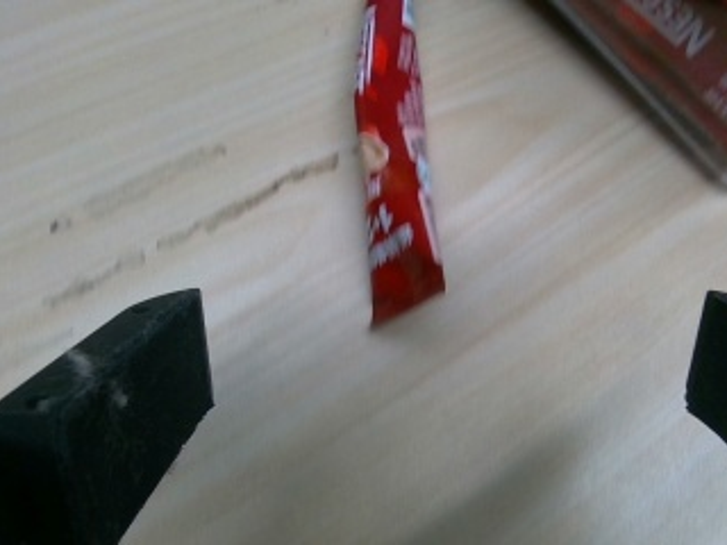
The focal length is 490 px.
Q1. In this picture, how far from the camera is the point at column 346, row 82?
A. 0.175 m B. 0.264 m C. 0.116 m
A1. A

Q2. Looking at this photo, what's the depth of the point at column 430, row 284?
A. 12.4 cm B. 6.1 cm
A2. A

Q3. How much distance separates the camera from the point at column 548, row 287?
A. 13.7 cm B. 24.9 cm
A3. A

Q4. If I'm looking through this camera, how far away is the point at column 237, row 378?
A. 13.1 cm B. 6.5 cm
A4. A

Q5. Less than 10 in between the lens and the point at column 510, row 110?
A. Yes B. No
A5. A

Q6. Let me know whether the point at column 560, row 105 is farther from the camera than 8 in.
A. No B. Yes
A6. A

